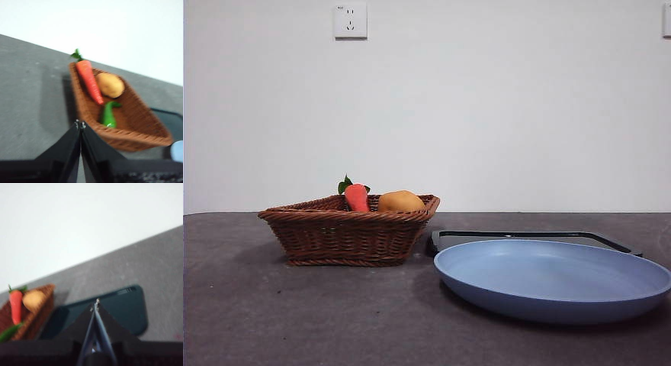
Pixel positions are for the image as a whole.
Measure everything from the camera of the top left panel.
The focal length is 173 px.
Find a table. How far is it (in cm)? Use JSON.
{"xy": [5, 87], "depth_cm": 38.6}
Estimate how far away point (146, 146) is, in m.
0.34
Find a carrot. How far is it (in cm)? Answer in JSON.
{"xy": [89, 80], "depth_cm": 46.4}
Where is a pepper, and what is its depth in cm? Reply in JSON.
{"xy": [108, 114], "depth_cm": 37.5}
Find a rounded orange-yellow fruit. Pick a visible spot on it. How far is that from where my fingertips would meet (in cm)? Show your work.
Where the fingertips would meet: pixel (82, 133), depth ≈ 12.3 cm
Rounded orange-yellow fruit: pixel (109, 84), depth ≈ 48.5 cm
Ahead = object depth - fingertip depth = 48.5 - 12.3 = 36.2 cm
Right of the fingertips ≈ 8.1 cm
Down from the fingertips ≈ -4.9 cm
Total distance = √(ahead² + right² + down²) = √(36.2² + 8.1² + (-4.9)²) = 37.4 cm
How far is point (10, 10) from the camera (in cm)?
63.4
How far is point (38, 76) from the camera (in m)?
0.49
